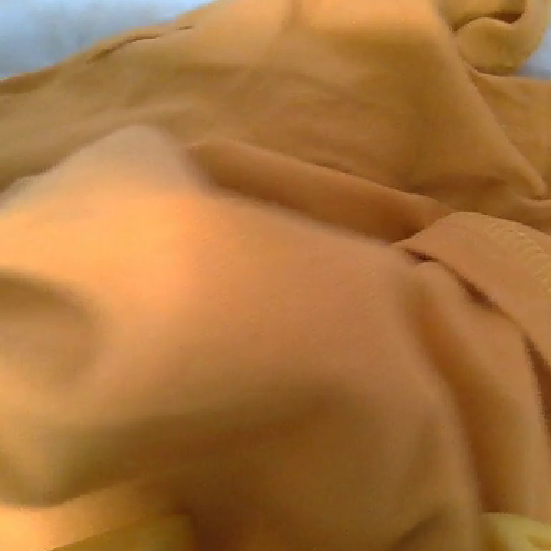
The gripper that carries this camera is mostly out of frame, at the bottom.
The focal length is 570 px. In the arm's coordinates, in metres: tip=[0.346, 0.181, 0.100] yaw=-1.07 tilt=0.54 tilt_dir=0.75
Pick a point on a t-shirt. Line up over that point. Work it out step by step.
T-shirt: at (304, 410)
Spot straight below the gripper: (336, 542)
Offset right in the picture ≈ -0.002 m
Offset up in the picture ≈ 0.023 m
Picture right, in the arm's axes = (cos(yaw), sin(yaw)) = (cos(-1.07), sin(-1.07)) = (0.480, -0.877)
Picture up, in the arm's axes = (-sin(yaw), cos(yaw)) = (0.877, 0.480)
Move = offset right × picture right + offset up × picture up = -0.002 × (0.480, -0.877) + 0.023 × (0.877, 0.480) = (0.019, 0.013) m
Goal = tip + move = (0.346, 0.181) + (0.019, 0.013) = (0.365, 0.194) m
Distance to move = √(0.019² + 0.013²) = 0.023 m
Lined up to begin with (within 0.02 m)? 0.023 ≥ 0.02, so no
